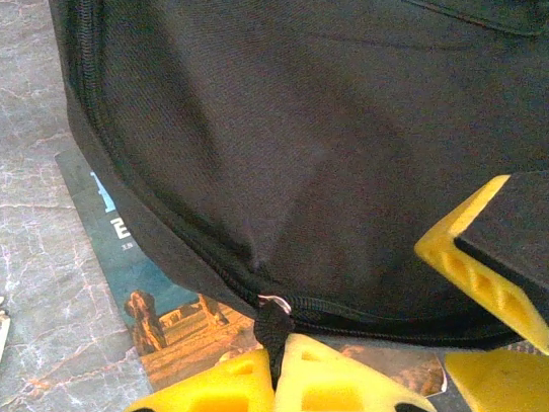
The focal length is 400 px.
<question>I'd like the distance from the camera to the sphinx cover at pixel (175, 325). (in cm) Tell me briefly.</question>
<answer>The depth of the sphinx cover at pixel (175, 325) is 23.1cm.</answer>
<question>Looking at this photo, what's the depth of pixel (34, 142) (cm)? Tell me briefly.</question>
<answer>Pixel (34, 142) has a depth from the camera of 23.0cm.</answer>
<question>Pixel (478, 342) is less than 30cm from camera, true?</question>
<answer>Yes.</answer>
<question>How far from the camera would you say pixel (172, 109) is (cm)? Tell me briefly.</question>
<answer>The distance between the lens and pixel (172, 109) is 20.5cm.</answer>
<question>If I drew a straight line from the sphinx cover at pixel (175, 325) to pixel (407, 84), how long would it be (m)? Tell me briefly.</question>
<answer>The sphinx cover at pixel (175, 325) and pixel (407, 84) are 0.200m apart.</answer>
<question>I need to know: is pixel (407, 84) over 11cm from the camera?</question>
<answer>Yes.</answer>
